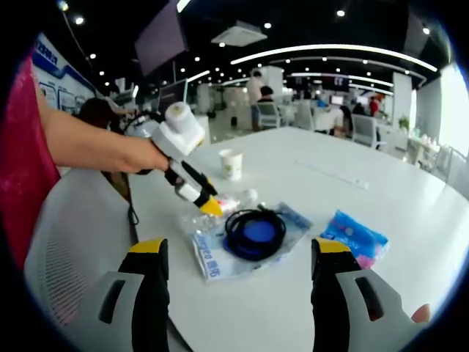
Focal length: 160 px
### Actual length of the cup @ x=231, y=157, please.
It's about 4.0 inches long.

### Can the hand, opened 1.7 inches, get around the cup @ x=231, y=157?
no

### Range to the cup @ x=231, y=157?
Around 17.5 inches.

